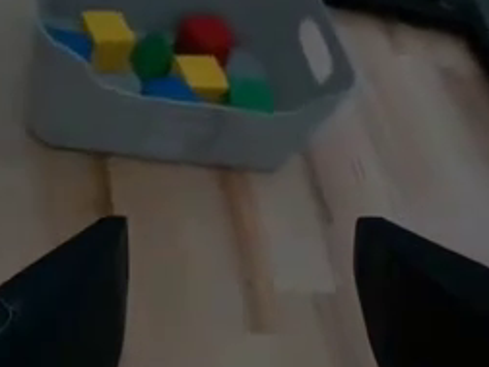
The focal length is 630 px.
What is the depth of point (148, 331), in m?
0.31
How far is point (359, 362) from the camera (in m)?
0.34
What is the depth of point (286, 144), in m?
0.40
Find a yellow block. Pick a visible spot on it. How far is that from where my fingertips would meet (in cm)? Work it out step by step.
Where the fingertips would meet: pixel (247, 242), depth ≈ 10.9 cm
Yellow block: pixel (109, 32), depth ≈ 40.5 cm
Ahead = object depth - fingertip depth = 40.5 - 10.9 = 29.6 cm
Right of the fingertips ≈ -5.9 cm
Down from the fingertips ≈ -8.5 cm
Straight-line distance = √(ahead² + right² + down²) = √(29.6² + (-5.9)² + (-8.5)²) = 31.4 cm
